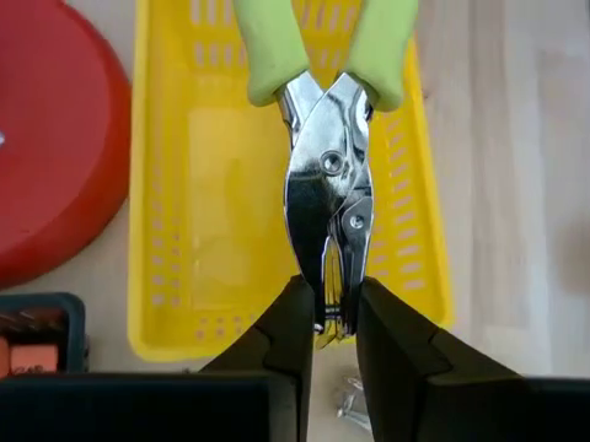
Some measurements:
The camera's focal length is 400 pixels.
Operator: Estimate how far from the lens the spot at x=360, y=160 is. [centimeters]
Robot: About 10.6 cm
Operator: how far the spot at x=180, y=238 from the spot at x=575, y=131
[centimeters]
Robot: About 24.8 cm
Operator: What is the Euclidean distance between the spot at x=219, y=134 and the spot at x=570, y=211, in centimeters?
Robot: About 21.0 cm
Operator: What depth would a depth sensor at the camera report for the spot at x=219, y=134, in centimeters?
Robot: About 20.7 cm
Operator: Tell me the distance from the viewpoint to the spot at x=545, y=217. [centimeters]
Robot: About 23.2 cm
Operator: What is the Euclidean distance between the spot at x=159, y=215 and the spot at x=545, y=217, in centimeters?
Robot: About 21.4 cm
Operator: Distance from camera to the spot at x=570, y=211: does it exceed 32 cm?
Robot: No
